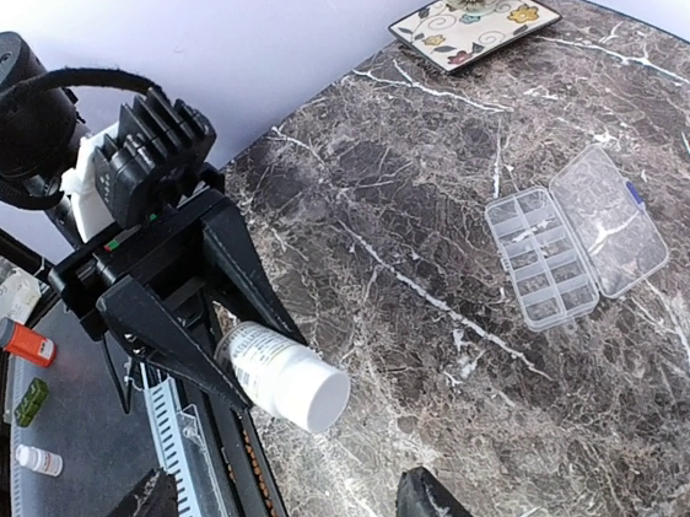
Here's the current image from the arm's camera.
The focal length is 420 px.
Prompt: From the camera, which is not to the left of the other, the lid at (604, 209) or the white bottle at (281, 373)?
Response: the lid

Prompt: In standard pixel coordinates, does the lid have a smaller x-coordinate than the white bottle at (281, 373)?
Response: no

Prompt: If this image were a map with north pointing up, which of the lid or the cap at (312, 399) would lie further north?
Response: the lid

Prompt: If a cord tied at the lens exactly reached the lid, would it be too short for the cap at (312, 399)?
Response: no

